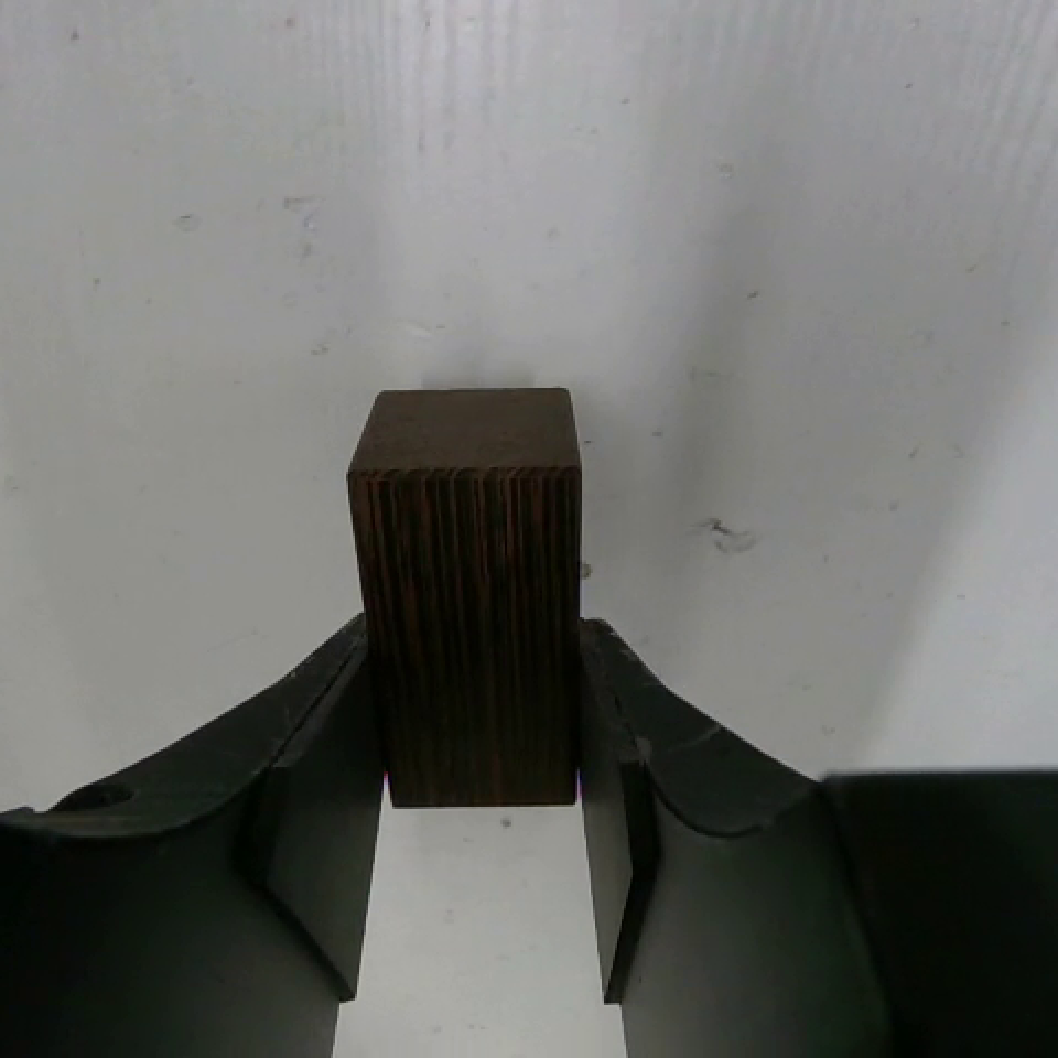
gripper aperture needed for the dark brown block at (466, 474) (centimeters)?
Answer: About 2.9 cm
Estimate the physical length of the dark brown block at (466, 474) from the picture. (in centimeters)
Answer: About 6.4 cm
